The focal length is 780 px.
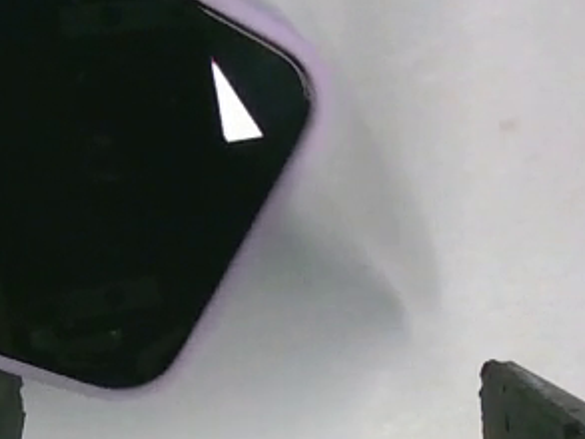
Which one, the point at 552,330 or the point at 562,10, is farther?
the point at 552,330

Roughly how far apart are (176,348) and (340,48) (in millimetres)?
63

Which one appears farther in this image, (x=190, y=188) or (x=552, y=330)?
(x=552, y=330)

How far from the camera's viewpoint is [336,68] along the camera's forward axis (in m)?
0.139

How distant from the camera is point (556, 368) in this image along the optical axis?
0.184 meters

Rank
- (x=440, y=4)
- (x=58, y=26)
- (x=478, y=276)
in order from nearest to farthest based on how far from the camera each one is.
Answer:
(x=58, y=26) → (x=440, y=4) → (x=478, y=276)

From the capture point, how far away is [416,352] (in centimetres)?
17.1

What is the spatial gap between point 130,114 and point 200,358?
5.4 centimetres

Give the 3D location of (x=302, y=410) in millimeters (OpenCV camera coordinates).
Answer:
(2, 42, 169)

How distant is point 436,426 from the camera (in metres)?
0.182

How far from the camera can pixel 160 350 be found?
0.485 feet

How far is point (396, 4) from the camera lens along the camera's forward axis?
137 millimetres

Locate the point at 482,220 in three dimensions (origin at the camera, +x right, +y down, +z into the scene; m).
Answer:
(0.038, 0.000, 0.161)

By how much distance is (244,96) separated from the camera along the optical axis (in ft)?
0.429

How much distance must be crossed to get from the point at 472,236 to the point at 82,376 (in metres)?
0.083

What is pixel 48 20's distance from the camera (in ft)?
0.390

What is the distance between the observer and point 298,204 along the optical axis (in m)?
0.148

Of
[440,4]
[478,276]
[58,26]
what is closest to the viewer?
[58,26]

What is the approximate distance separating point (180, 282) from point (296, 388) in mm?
40

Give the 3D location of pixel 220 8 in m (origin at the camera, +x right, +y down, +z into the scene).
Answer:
(-0.012, -0.034, 0.130)

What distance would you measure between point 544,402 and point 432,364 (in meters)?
0.056

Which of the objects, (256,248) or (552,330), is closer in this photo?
(256,248)

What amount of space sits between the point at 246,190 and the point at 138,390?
0.160 feet
